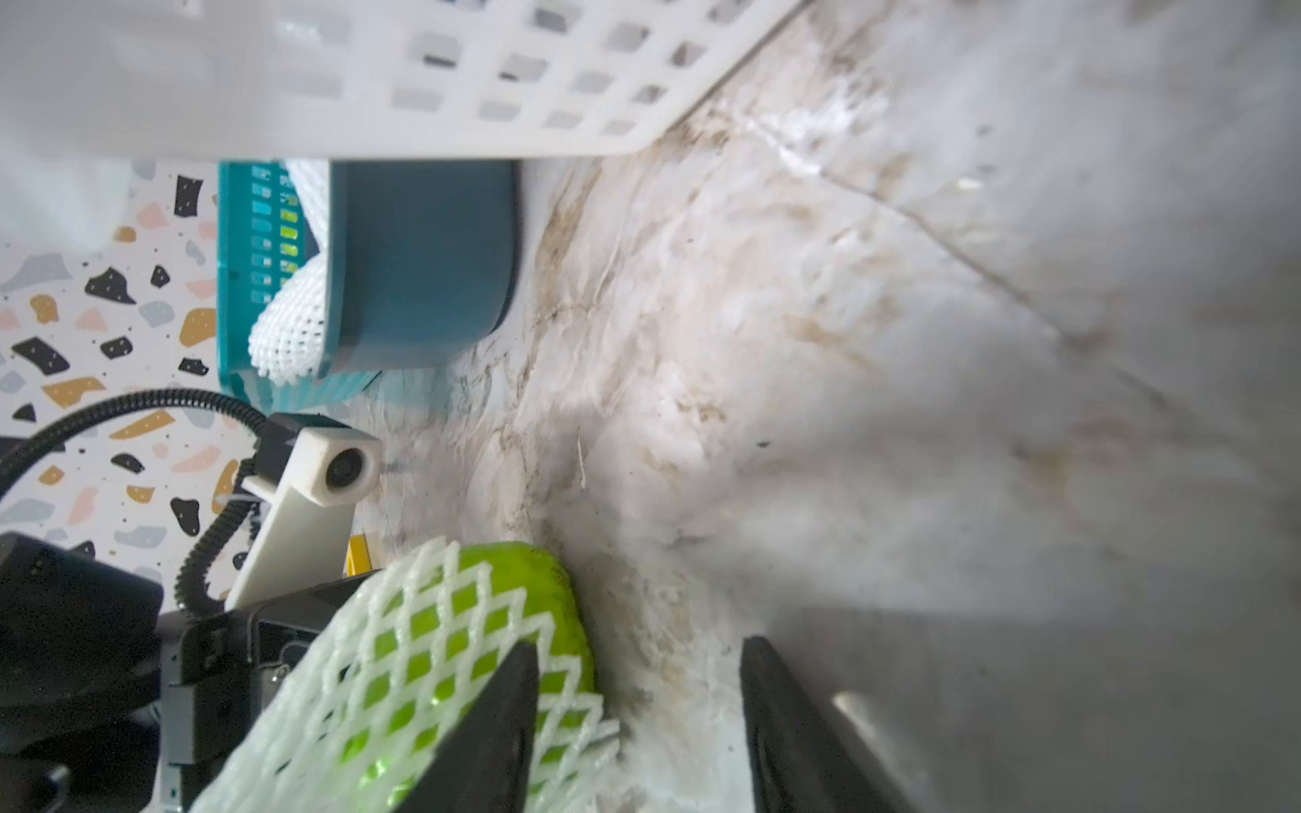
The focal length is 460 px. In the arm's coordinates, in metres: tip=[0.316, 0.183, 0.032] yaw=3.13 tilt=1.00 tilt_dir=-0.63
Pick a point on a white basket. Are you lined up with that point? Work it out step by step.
White basket: pixel (146, 77)
Spot straight below the gripper: (709, 637)
Gap right in the image ≈ 0.001 m
Gap up in the image ≈ 0.083 m
Image right, in the arm's axes = (cos(yaw), sin(yaw)) = (cos(3.13), sin(3.13)) = (-1.000, 0.012)
Image up, in the arm's axes = (-sin(yaw), cos(yaw)) = (-0.012, -1.000)
Move = gap right × image right + gap up × image up = 0.001 × (-1.000, 0.012) + 0.083 × (-0.012, -1.000) = (-0.002, -0.083) m
Goal = tip + move = (0.316, 0.183) + (-0.002, -0.083) = (0.314, 0.100) m
Distance to move = √((-0.002)² + (-0.083)²) = 0.083 m
Lined up (within 0.02 m)? 0.083 ≥ 0.02, so no
